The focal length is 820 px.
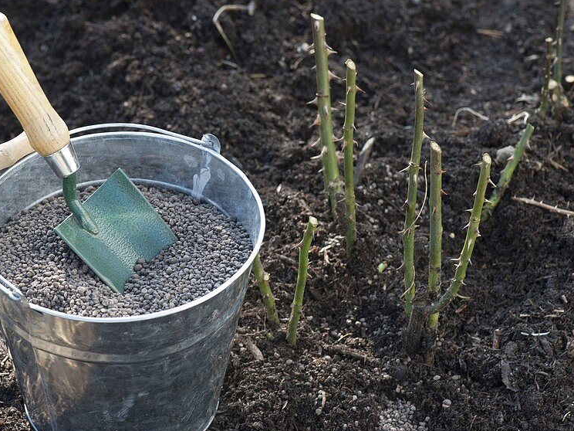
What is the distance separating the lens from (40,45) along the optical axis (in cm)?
312

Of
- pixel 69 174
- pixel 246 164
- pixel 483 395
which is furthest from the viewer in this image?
pixel 246 164

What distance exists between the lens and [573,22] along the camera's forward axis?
3.34 meters

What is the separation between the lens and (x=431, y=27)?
3.29 meters

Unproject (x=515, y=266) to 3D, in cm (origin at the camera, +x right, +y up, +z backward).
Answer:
(67, -15, -246)

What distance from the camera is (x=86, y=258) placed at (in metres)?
1.82

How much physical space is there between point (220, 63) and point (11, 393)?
1.42 m

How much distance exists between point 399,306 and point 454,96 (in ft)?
3.53

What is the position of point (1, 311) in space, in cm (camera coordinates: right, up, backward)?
(-60, -20, -170)

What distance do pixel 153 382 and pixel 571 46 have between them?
7.33 feet

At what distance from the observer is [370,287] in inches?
92.5

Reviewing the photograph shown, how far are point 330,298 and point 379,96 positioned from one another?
936 mm

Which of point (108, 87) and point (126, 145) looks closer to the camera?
point (126, 145)

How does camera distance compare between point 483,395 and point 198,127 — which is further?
point 198,127

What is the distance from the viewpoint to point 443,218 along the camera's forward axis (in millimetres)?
2550

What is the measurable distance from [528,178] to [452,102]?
54cm

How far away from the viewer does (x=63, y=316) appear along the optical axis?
61.0 inches

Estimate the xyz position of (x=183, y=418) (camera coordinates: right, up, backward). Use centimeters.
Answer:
(-24, -47, -189)

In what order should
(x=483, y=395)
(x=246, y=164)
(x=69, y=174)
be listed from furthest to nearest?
(x=246, y=164)
(x=483, y=395)
(x=69, y=174)

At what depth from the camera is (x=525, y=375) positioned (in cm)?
213

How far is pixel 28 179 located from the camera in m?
1.97

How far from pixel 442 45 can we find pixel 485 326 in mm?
1331

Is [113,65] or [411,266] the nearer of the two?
[411,266]
